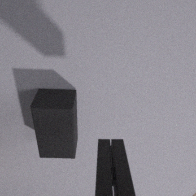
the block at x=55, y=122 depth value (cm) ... 16.4
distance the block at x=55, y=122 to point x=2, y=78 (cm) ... 6.2
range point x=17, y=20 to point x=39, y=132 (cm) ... 8.8
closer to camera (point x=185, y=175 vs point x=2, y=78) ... point x=2, y=78
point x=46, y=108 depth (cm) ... 15.7
